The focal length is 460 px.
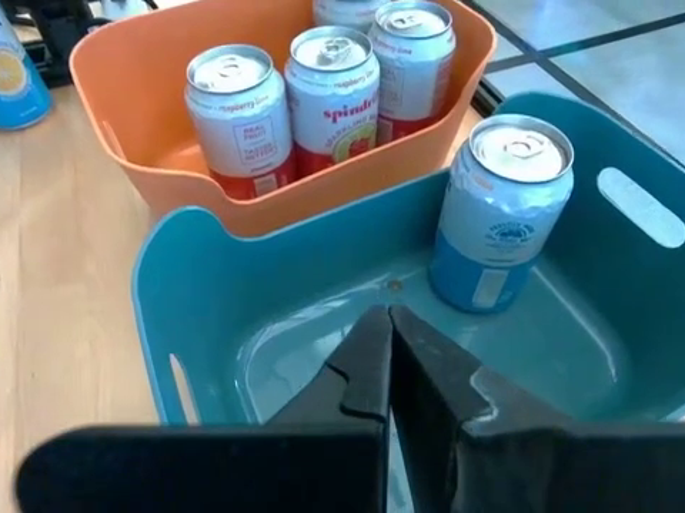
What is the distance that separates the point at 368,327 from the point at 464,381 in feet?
0.089

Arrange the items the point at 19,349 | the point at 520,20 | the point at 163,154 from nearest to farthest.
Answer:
the point at 19,349
the point at 163,154
the point at 520,20

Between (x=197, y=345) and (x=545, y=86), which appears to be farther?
(x=545, y=86)

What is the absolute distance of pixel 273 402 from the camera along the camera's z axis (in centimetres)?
29.0

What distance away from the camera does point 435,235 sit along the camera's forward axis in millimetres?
334

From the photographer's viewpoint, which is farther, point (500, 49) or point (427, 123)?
point (500, 49)

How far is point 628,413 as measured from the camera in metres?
0.269

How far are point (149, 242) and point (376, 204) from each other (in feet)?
0.441

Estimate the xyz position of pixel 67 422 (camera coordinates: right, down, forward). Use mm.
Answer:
(-172, 104, 288)

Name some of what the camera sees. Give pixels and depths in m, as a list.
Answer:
- blue bin (199,308): 0.259 m

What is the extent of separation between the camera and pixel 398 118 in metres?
0.348

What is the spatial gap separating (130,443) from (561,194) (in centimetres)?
25.6

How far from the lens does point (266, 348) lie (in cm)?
31.1

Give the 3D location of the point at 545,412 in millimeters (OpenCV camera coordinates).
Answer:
(27, 21, 61)

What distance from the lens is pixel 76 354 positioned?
0.315 m

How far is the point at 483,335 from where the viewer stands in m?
0.317

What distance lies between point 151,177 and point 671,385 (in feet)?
1.040

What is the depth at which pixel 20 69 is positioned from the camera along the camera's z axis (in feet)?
1.385
